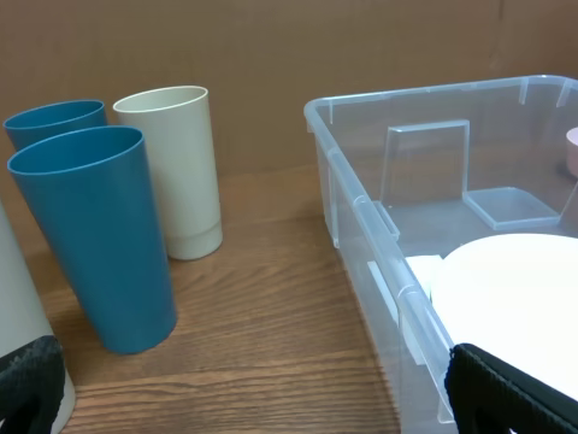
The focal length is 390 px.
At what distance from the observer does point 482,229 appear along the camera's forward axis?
428 millimetres

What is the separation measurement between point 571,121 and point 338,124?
0.760ft

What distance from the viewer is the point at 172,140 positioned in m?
0.34

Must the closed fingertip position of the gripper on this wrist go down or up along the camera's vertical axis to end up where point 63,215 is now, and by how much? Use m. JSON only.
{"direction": "up", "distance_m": 0.035}

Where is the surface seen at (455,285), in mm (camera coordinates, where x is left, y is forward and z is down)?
(-128, 311, 53)

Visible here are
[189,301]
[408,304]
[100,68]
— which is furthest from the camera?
[100,68]

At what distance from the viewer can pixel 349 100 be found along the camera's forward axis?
42.5 centimetres

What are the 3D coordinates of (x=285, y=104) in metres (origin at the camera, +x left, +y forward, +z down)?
(0.005, 0.577, -0.165)

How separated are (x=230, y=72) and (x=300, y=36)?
0.350 feet

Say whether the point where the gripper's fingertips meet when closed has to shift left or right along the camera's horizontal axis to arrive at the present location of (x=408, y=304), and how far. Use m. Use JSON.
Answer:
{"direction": "right", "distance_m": 0.056}

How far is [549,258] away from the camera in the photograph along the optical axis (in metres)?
0.33

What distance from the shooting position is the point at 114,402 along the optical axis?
27.2 centimetres

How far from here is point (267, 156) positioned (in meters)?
0.61

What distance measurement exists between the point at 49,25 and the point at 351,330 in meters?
0.52

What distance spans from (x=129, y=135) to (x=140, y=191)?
0.181 feet

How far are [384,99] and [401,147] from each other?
0.199 ft

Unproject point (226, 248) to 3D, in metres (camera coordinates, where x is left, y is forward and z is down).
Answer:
(0.070, 0.436, 0.036)

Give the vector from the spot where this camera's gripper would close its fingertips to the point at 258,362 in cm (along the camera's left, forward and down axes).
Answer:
(1.6, 20.3, 7.7)

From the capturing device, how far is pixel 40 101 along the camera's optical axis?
52.8 cm

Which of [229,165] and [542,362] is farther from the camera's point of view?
[229,165]

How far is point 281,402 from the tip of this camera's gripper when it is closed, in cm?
19.8

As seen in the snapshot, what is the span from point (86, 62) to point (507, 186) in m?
0.57

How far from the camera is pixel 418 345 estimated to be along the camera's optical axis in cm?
14.8

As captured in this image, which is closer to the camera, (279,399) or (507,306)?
(279,399)

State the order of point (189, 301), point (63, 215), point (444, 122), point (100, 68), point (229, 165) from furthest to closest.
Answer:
point (229, 165) → point (100, 68) → point (444, 122) → point (189, 301) → point (63, 215)

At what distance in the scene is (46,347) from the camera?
0.08m
